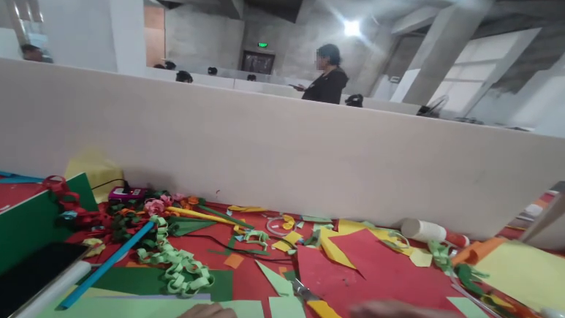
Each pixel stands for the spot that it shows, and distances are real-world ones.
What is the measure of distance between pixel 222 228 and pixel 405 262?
456mm

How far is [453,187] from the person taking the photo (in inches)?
26.45

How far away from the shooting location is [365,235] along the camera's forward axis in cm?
64.2

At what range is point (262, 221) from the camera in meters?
0.602

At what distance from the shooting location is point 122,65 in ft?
5.226

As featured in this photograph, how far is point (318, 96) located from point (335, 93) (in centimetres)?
14.5

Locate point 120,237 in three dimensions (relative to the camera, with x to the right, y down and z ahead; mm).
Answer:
(-332, 211, 411)

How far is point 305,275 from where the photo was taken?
1.473ft

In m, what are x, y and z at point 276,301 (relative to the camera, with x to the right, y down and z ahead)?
(-0.012, 0.331, 0.378)

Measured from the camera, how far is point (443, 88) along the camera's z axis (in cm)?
471.2

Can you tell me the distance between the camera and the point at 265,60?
5.728 m

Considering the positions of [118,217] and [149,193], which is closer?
[118,217]

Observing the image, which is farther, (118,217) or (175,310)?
(118,217)

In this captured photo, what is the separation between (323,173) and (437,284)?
40.6 centimetres

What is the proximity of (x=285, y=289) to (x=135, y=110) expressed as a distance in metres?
0.581

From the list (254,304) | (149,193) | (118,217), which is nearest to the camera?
(254,304)

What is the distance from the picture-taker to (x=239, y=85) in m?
3.088

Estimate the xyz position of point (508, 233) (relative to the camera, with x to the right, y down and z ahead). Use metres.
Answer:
(0.782, 0.351, 0.895)

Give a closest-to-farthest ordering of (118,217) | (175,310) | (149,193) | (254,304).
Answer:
(175,310)
(254,304)
(118,217)
(149,193)

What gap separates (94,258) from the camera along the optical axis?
383 mm

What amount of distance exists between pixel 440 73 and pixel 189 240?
17.541ft

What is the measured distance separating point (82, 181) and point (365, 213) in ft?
2.438
